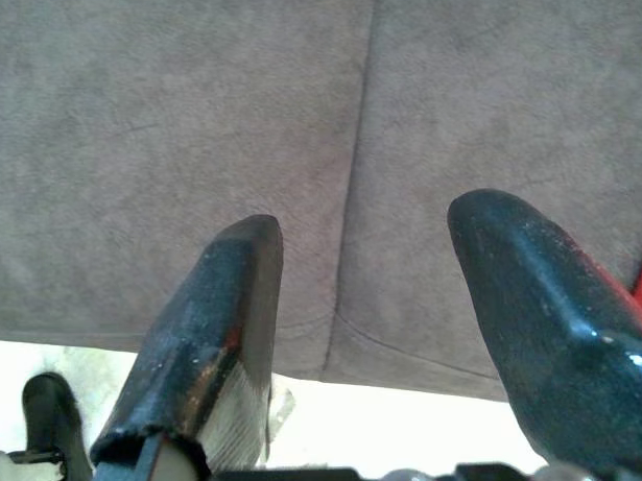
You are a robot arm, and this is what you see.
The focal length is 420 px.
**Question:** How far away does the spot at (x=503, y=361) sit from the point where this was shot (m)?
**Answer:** Approximately 0.075 meters.

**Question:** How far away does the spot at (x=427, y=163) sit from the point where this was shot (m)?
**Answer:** Approximately 0.252 meters.

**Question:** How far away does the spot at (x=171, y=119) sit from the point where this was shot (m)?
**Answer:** Approximately 0.238 meters.

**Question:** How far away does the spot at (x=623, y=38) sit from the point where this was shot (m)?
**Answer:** Approximately 0.245 meters.

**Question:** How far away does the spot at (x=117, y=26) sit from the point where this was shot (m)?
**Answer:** Approximately 0.236 meters.

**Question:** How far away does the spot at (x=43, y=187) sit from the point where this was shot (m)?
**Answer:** Approximately 0.236 meters.

